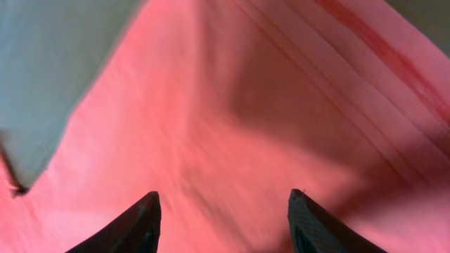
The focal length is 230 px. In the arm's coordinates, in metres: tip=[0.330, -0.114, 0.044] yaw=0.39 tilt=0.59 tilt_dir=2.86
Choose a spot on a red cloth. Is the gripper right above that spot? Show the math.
Red cloth: at (260, 98)
Spot straight below the gripper: (264, 174)
Error right in the image ≈ -0.003 m
Error up in the image ≈ 0.049 m
Image right, in the arm's axes = (cos(yaw), sin(yaw)) = (cos(0.39), sin(0.39)) = (0.925, 0.380)
Image up, in the arm's axes = (-sin(yaw), cos(yaw)) = (-0.380, 0.925)
Move = error right × image right + error up × image up = -0.003 × (0.925, 0.380) + 0.049 × (-0.380, 0.925) = (-0.021, 0.044) m
Goal = tip + move = (0.330, -0.114) + (-0.021, 0.044) = (0.309, -0.070) m
Distance to move = √((-0.021)² + 0.044²) = 0.049 m
Lined up (within 0.02 m)? 0.049 ≥ 0.02, so no
